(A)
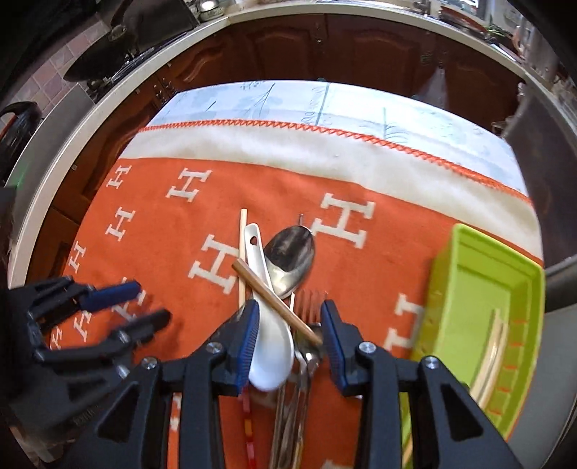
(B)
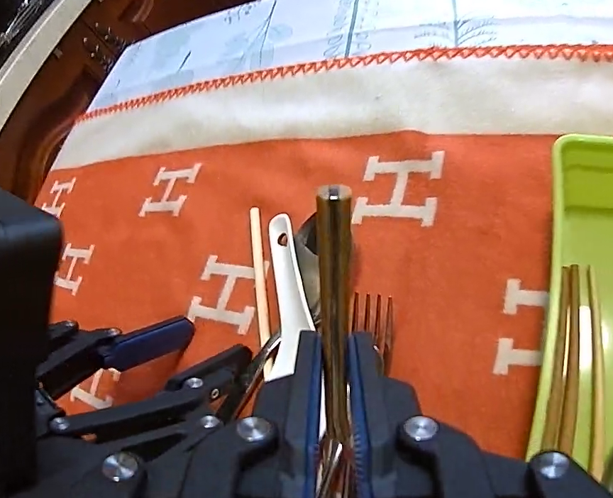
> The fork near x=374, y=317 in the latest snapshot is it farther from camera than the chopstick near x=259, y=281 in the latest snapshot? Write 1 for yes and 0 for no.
0
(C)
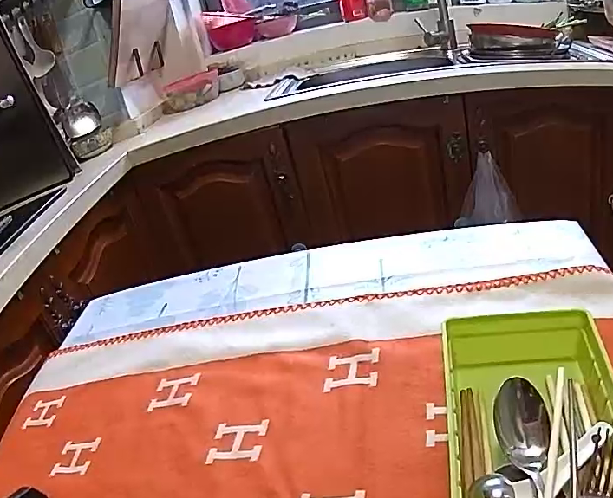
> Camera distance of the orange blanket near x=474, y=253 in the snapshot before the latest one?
approx. 19.8 cm
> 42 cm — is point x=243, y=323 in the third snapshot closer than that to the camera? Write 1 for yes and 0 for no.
0
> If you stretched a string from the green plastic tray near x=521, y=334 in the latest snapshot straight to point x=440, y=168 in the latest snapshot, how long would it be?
approx. 75.5 cm
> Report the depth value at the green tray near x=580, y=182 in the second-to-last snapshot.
approx. 16.6 cm
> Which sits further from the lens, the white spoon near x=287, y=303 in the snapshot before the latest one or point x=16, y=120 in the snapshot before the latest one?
point x=16, y=120 in the snapshot before the latest one
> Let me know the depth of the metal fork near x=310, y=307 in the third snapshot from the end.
approx. 15.9 cm
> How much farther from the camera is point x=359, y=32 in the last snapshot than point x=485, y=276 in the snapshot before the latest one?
129.5 cm
